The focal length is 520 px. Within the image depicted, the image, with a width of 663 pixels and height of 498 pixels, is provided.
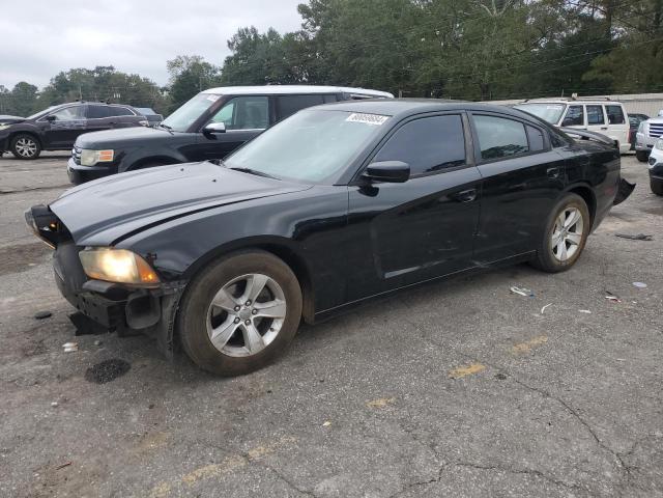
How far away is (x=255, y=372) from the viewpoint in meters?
3.10

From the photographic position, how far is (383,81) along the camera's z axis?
2341 inches

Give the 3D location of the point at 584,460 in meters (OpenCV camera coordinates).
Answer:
(1.16, 0.97, 2.39)

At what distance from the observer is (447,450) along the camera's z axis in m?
2.44

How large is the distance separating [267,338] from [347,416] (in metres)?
0.71

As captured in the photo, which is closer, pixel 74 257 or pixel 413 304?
pixel 74 257

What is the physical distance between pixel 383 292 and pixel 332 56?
6827 cm

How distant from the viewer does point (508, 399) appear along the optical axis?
2840mm

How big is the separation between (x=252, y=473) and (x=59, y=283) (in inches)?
68.8

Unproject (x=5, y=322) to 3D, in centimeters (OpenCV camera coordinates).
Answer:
(-237, 53, 378)

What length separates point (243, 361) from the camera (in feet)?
9.93

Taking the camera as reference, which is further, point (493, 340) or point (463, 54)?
point (463, 54)

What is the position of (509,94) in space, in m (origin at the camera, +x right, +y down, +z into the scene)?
(18.43, -15.96, 53.94)

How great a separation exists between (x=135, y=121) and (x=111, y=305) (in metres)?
14.4

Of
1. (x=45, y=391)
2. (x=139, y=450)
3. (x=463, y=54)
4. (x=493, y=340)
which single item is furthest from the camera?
(x=463, y=54)

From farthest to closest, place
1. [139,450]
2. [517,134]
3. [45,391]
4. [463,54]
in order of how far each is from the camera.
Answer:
[463,54], [517,134], [45,391], [139,450]

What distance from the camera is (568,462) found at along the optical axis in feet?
7.79

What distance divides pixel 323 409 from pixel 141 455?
0.91 m

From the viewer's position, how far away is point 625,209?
819 centimetres

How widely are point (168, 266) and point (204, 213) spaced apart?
0.38m

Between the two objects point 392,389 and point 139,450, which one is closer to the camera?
point 139,450

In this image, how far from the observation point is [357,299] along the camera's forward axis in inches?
136

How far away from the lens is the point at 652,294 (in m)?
4.45
